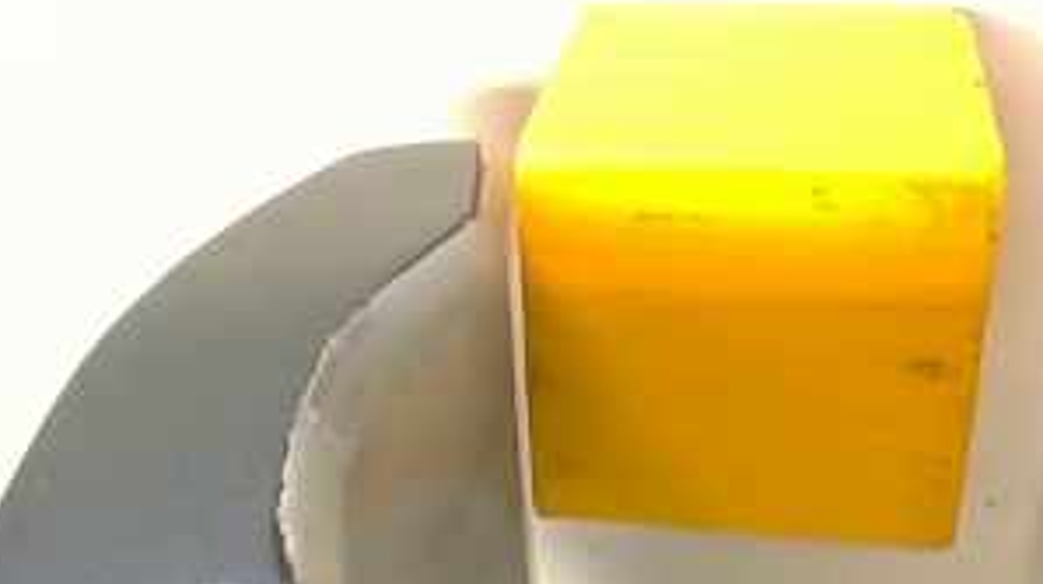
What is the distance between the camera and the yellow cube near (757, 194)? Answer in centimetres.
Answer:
The estimated depth of the yellow cube near (757, 194) from the camera is 10.0 cm.
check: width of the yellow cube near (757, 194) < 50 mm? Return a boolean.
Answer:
true
